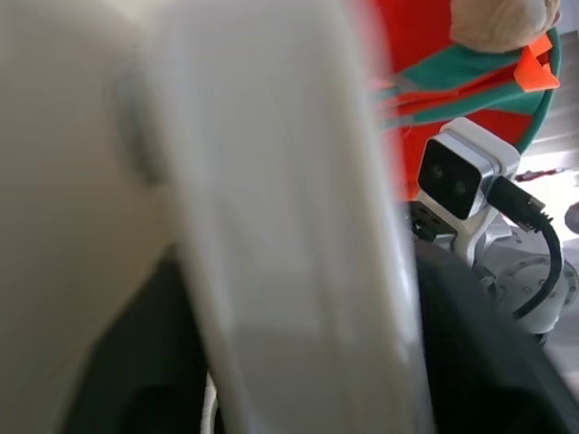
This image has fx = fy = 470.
Is the separation between the point at (299, 27) and the camera under 100 mm? Yes.
How far back from the lens is the point near (278, 265)? Tell me briefly. Close to 62 mm.
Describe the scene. A blurry white object fills the middle of the view, very close to the camera, with dark blurry shapes on both sides of it near the bottom. Behind it on the right are a small silver and black camera-like device with a black cable, white robot-like hardware, and red and teal material with something tan and fuzzy on it. The left side is a plain, out-of-focus greyish-beige area.
How far is the point at (349, 58) away from the point near (278, 265)? Tell me briefly. About 29 mm, straight-line.
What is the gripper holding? Apparently a blurry white object
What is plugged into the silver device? A black cable is plugged into the side of the silver device.
